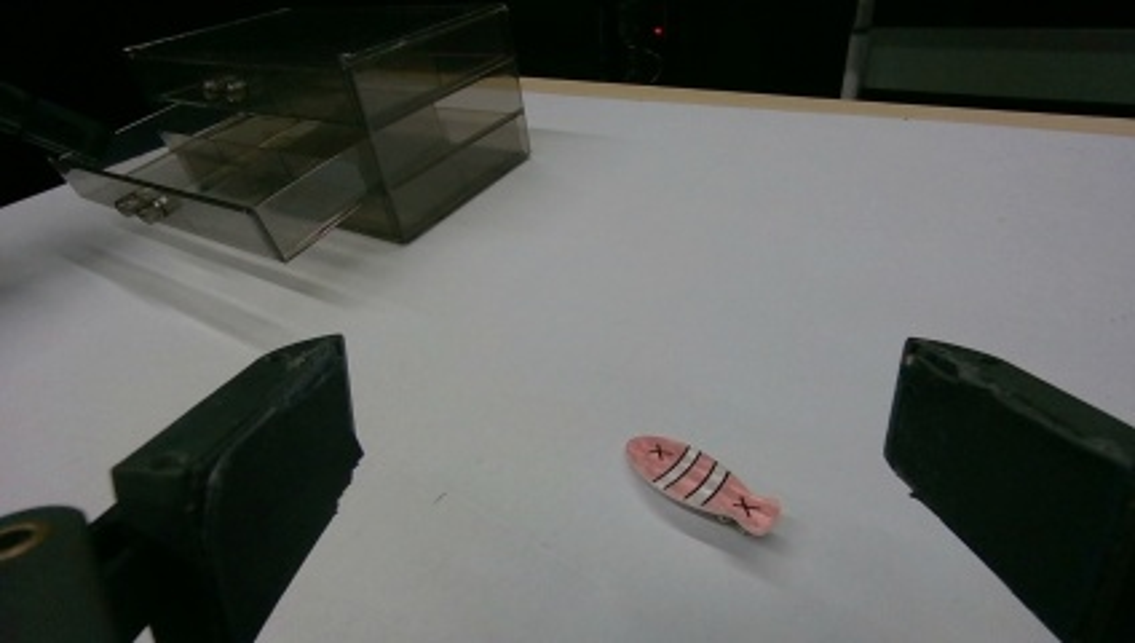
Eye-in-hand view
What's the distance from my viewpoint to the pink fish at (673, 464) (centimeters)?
Somewhere near 19.0 centimeters.
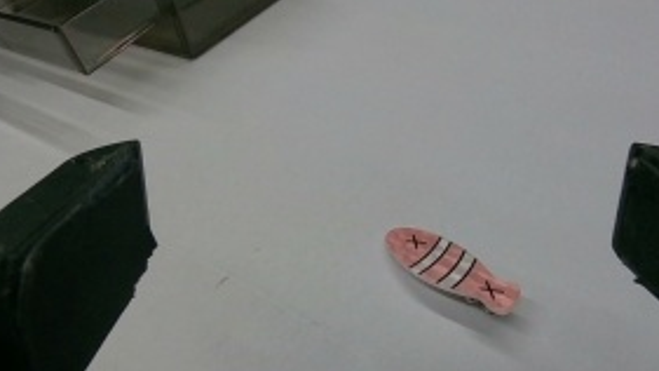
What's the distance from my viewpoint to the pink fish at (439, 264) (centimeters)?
Somewhere near 18.4 centimeters.
